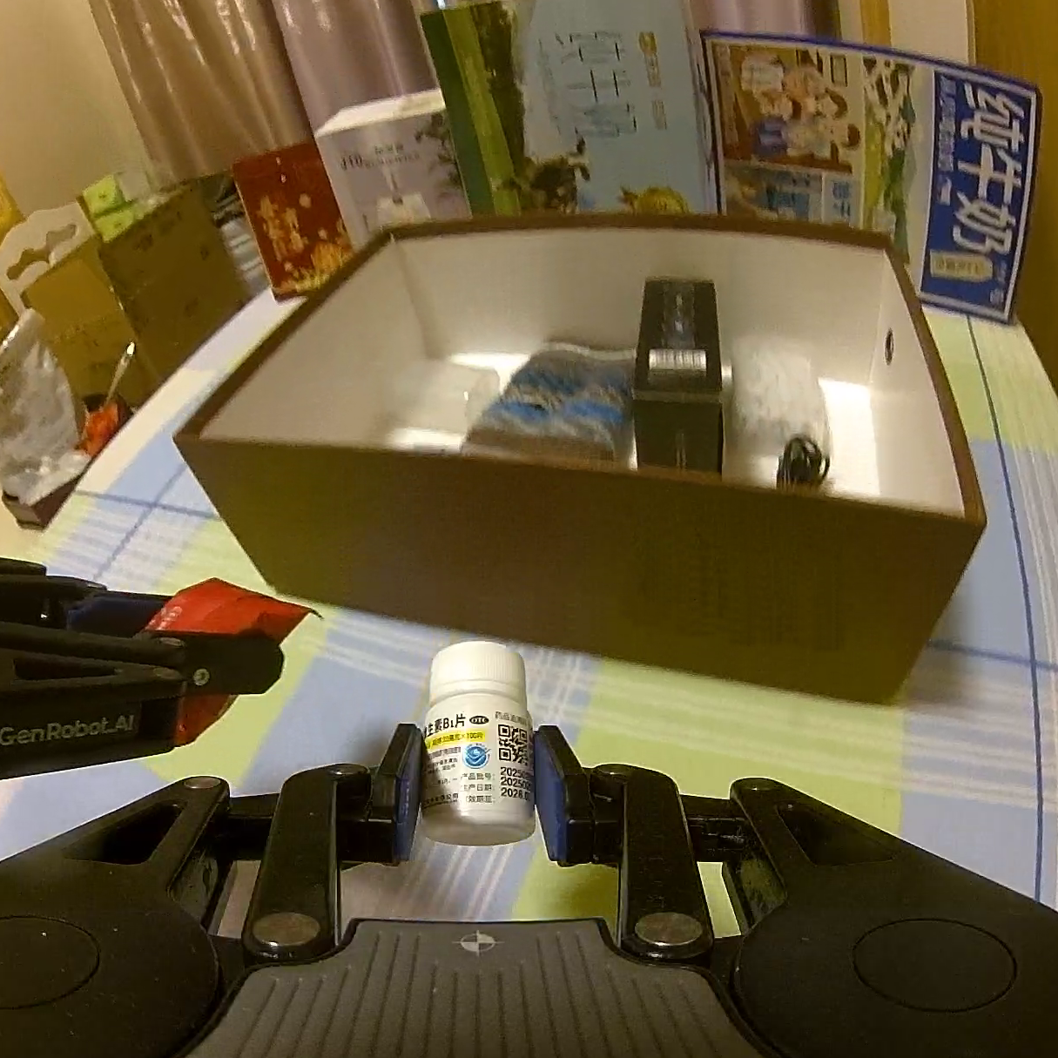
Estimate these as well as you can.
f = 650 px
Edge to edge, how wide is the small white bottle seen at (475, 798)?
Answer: 2.1 cm.
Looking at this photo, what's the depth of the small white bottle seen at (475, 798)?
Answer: 11.8 cm.
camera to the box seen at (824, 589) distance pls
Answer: 21.1 cm.
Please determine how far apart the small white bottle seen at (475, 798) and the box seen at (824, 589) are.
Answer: 16.1 cm.
